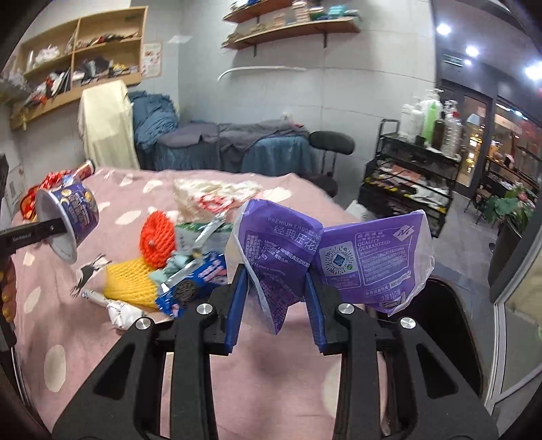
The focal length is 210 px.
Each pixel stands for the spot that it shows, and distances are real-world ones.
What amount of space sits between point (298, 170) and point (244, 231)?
4.005ft

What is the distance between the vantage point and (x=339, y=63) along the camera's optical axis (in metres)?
1.04

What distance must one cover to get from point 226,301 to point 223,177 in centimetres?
50.4

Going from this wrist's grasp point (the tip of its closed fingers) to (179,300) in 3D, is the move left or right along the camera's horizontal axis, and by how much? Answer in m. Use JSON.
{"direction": "left", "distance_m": 0.105}

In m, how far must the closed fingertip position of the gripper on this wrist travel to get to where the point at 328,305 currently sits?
0.05

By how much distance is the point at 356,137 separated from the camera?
3.977ft

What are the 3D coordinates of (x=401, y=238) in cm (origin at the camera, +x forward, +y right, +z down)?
(11.5, 8.1, 1.2)

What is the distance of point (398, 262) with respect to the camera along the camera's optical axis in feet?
0.38

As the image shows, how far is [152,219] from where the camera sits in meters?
0.29

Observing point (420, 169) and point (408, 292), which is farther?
point (420, 169)

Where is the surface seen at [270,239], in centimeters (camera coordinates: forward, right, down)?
(11.5, -0.2, 1.1)

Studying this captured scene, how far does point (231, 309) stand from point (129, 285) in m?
0.23

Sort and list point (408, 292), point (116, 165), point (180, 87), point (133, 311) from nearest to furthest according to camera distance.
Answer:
point (408, 292) < point (133, 311) < point (116, 165) < point (180, 87)

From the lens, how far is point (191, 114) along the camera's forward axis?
2397 millimetres

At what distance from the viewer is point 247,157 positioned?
1.01 meters

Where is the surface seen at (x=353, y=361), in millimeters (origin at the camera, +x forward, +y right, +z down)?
(48, 23, 43)

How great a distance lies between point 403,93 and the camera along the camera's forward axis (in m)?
0.88

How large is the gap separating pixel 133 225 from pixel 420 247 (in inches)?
18.50

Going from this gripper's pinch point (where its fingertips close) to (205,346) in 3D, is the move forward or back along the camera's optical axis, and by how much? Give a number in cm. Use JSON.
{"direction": "back", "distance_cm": 7.1}

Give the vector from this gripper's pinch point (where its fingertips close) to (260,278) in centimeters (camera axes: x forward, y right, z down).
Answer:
(-1.1, -0.9, -0.2)

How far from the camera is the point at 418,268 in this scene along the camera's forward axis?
11.3 cm

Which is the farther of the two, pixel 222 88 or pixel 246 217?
pixel 222 88

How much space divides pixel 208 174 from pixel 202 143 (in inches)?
25.20

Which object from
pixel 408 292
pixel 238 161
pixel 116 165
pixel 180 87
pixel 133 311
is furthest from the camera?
pixel 180 87

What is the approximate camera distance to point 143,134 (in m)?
1.62

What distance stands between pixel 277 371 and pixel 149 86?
10.840 feet
